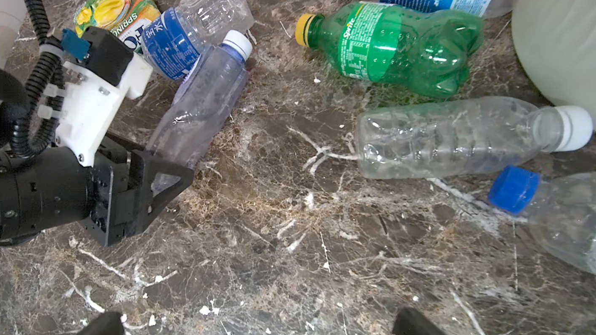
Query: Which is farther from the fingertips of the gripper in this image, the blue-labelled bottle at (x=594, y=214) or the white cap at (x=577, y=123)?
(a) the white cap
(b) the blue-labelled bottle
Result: a
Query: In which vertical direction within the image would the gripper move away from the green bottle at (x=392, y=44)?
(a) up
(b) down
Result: b
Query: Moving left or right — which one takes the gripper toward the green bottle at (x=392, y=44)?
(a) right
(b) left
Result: a
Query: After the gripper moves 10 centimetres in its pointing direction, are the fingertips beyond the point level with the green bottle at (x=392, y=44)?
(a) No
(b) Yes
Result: a
